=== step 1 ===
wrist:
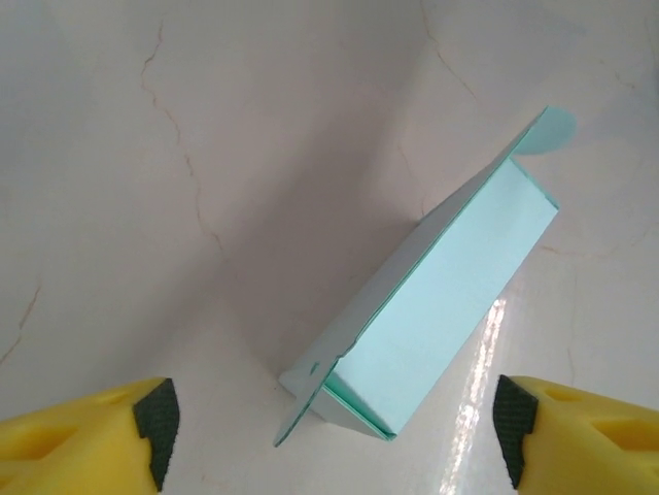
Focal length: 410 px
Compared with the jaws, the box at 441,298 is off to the right.
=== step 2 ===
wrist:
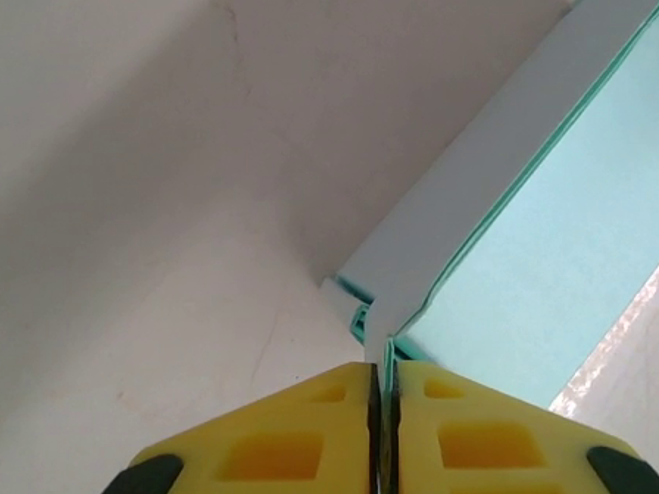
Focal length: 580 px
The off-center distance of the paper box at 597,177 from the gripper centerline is 0.043 meters to the right.
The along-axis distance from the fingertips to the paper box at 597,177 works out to 0.037 meters.
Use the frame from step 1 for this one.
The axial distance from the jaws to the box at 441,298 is 0.081 meters.
